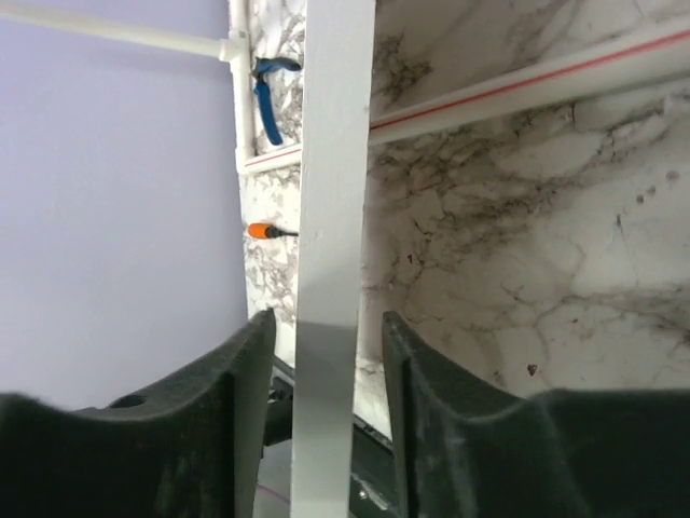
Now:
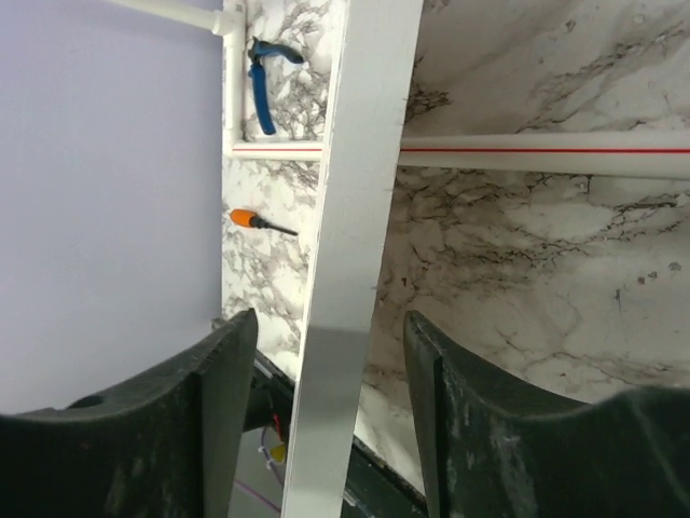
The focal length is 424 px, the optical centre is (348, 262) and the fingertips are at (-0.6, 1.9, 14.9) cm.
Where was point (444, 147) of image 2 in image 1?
[424, 110]
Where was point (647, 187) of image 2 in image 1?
[630, 99]
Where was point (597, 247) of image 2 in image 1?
[591, 175]
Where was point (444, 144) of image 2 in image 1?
[425, 107]
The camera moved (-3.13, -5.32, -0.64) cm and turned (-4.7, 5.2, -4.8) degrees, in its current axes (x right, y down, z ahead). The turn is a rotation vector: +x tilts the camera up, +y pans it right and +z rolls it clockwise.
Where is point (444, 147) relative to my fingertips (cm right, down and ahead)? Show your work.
Same point in image 1: (424, 110)
Lens distortion: small
Corrected for the turn = (424, 110) rotated by (4.7, -5.2, 4.8) degrees = (401, 77)
Parallax in y = 77 − 147 = -70 px
Pixels from centre = 77 − 262 = -185 px
Depth = (focal length × move down − pixels from centre × move ahead) / parallax = (424 × (-5.32) − (-185) × (-0.64)) / (-70) = (-2255.68 − 118.4) / (-70) = -2374.08 / (-70) = 33.9 cm
Right of the camera = (x − centre x) × depth / focal length = (444 − 348) × 33.9 / 424 = 7.7 cm
Down from the camera = (y − centre y) × depth / focal length = (147 − 262) × 33.9 / 424 = -9.2 cm
Offset = (right, down, depth) − fingertips = (7.7, -9.2, 33.9) − (-0.6, 1.9, 14.9) = (8.3, -11.1, 19.0) cm
Is that point where the fingertips would close? no
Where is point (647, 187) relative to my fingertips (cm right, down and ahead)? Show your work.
Same point in image 1: (630, 99)
Lens distortion: small
Corrected for the turn = (630, 99) rotated by (4.7, -5.2, 4.8) degrees = (599, 91)
Parallax in y = 91 − 187 = -96 px
Pixels from centre = 91 − 262 = -171 px
Depth = (focal length × move down − pixels from centre × move ahead) / parallax = (424 × (-5.32) − (-171) × (-0.64)) / (-96) = (-2255.68 − 109.44) / (-96) = -2365.12 / (-96) = 24.6 cm
Right of the camera ≈ 17.6 cm
Down from the camera ≈ -4.4 cm
Offset = (right, down, depth) − fingertips = (17.6, -4.4, 24.6) − (-0.6, 1.9, 14.9) = (18.2, -6.3, 9.7) cm
Is that point where the fingertips would close? no
